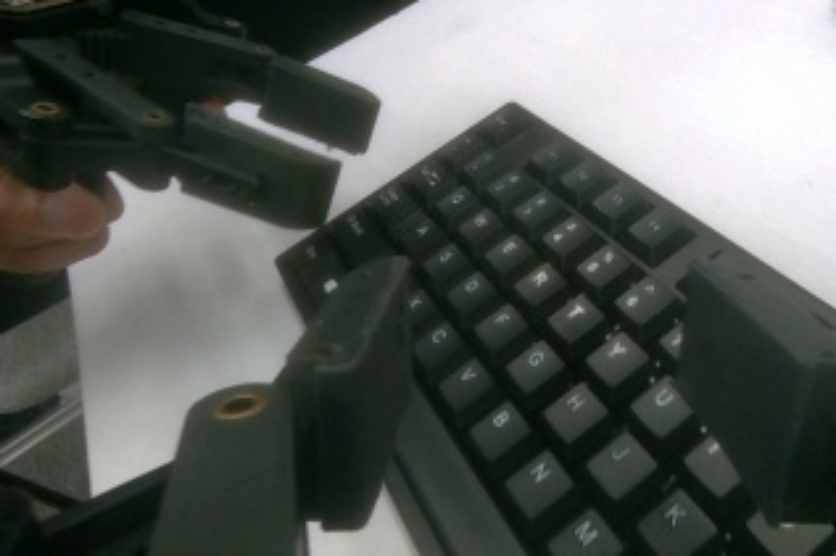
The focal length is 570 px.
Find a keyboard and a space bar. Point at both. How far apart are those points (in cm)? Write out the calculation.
Keyboard: at (563, 475), depth ≈ 14.5 cm
Space bar: at (452, 515), depth ≈ 15.0 cm
Gap across the image ≈ 3.1 cm
Depth gap = 15.0 - 14.5 = 0.5 cm
Straight-line distance = sqrt(gap across the image^2 + depth gap^2) = sqrt(3.1^2 + 0.5^2) = 3.1 cm
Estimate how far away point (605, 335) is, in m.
0.17
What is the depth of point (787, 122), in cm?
23.4
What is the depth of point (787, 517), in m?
0.07
